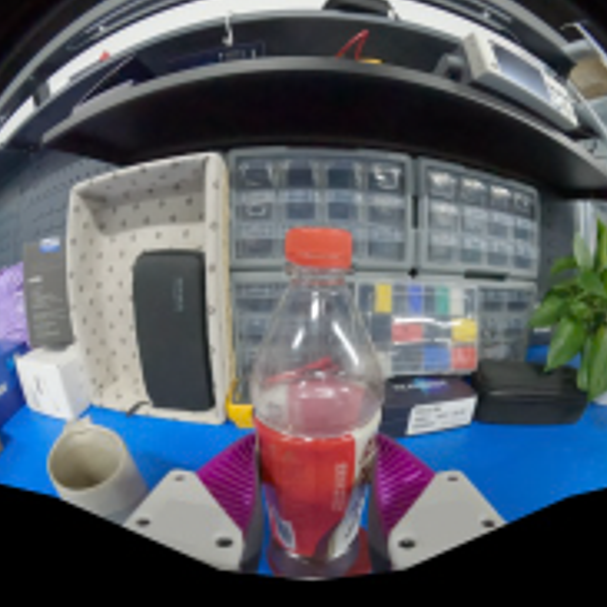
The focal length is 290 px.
> How far is the surface at x=81, y=247 from me, looking through this camera, in centimetres?
33.3 cm.
> Depth estimate for the surface at x=412, y=519, please. Use centimetres.
6.4 cm.
> Straight-line distance, the surface at x=131, y=124 to the surface at x=310, y=273, in centimetres?
44.0 cm.
